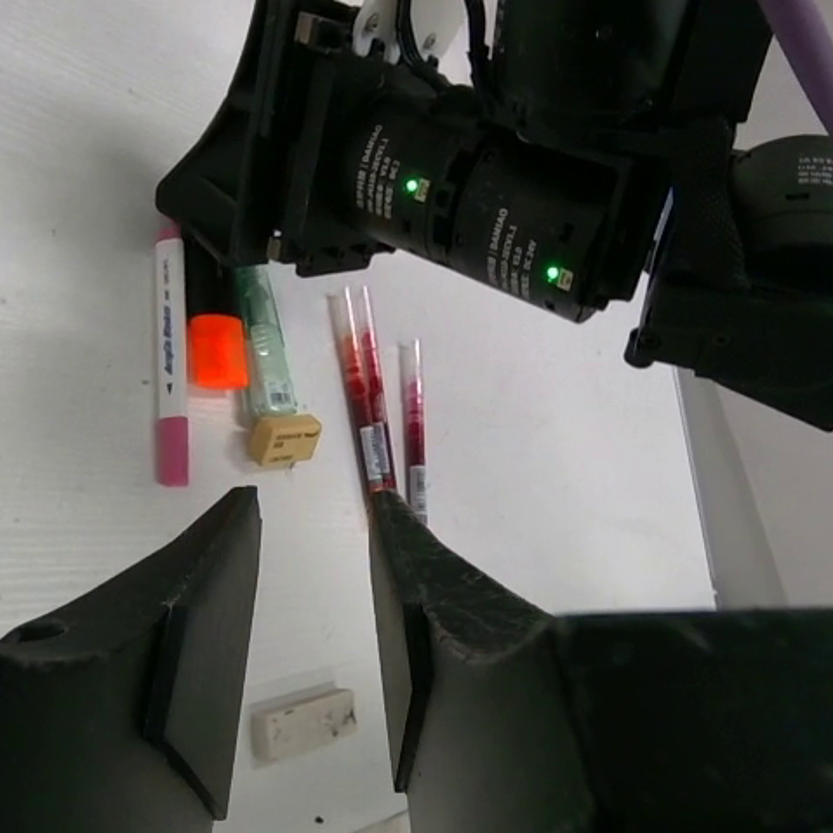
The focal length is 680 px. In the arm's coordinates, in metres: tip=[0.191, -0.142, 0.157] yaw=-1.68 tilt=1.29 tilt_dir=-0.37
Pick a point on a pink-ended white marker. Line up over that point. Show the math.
Pink-ended white marker: at (173, 442)
Going straight down, the gripper lands at: (52, 560)
Error right in the picture ≈ 0.044 m
Error up in the picture ≈ 0.054 m
Picture right, in the arm's axes = (cos(yaw), sin(yaw)) = (cos(-1.68), sin(-1.68)) = (-0.109, -0.994)
Picture up, in the arm's axes = (-sin(yaw), cos(yaw)) = (0.994, -0.109)
Move = error right × picture right + error up × picture up = 0.044 × (-0.109, -0.994) + 0.054 × (0.994, -0.109) = (0.049, -0.050) m
Goal = tip + move = (0.191, -0.142) + (0.049, -0.050) = (0.240, -0.192) m
Length of the move = √(0.049² + (-0.050)²) = 0.070 m
Lined up before moving (within 0.02 m)? 0.070 ≥ 0.02, so no
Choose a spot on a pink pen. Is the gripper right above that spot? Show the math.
Pink pen: at (409, 352)
Going straight down, the gripper lands at: (52, 560)
Error right in the picture ≈ 0.209 m
Error up in the picture ≈ 0.147 m
Picture right, in the arm's axes = (cos(yaw), sin(yaw)) = (cos(-1.68), sin(-1.68)) = (-0.109, -0.994)
Picture up, in the arm's axes = (-sin(yaw), cos(yaw)) = (0.994, -0.109)
Move = error right × picture right + error up × picture up = 0.209 × (-0.109, -0.994) + 0.147 × (0.994, -0.109) = (0.123, -0.224) m
Goal = tip + move = (0.191, -0.142) + (0.123, -0.224) = (0.314, -0.366) m
Length of the move = √(0.123² + (-0.224)²) = 0.256 m
Lined up (within 0.02 m)? 0.256 ≥ 0.02, so no
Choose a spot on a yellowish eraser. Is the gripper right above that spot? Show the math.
Yellowish eraser: at (282, 442)
Going straight down, the gripper lands at: (52, 560)
Error right in the picture ≈ 0.097 m
Error up in the picture ≈ 0.062 m
Picture right, in the arm's axes = (cos(yaw), sin(yaw)) = (cos(-1.68), sin(-1.68)) = (-0.109, -0.994)
Picture up, in the arm's axes = (-sin(yaw), cos(yaw)) = (0.994, -0.109)
Move = error right × picture right + error up × picture up = 0.097 × (-0.109, -0.994) + 0.062 × (0.994, -0.109) = (0.051, -0.103) m
Goal = tip + move = (0.191, -0.142) + (0.051, -0.103) = (0.242, -0.245) m
Length of the move = √(0.051² + (-0.103)²) = 0.115 m
Lined up (within 0.02 m)? 0.115 ≥ 0.02, so no
